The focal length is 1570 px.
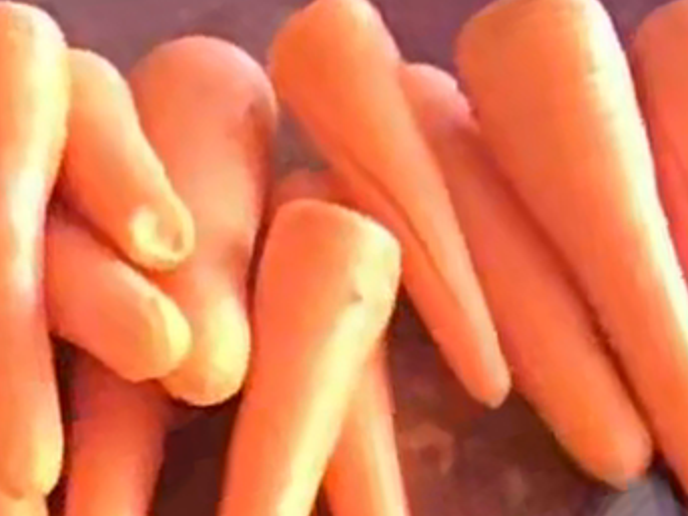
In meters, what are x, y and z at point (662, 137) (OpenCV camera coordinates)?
(0.131, -0.049, 0.646)

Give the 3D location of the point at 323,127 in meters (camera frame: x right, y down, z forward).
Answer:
(-0.008, -0.051, 0.614)

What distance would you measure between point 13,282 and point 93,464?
0.07 m

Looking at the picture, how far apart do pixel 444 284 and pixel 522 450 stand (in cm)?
6.8

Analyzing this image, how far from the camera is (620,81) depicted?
60.3 centimetres

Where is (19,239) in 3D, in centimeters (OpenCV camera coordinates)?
(-10.9, -0.6, 53.0)

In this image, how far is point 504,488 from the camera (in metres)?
0.57

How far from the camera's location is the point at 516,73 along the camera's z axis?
61.3 cm

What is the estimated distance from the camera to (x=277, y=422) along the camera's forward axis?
1.749ft

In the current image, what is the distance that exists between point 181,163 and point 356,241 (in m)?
0.09

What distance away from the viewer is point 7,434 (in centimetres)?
49.4

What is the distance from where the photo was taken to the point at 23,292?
1.712 feet

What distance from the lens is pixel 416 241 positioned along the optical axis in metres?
0.59

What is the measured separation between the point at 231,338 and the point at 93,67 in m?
0.15

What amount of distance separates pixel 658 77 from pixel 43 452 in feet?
1.03

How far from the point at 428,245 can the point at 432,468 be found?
83mm

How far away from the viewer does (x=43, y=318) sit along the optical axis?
1.715 ft

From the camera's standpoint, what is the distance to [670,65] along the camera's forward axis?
2.183 ft
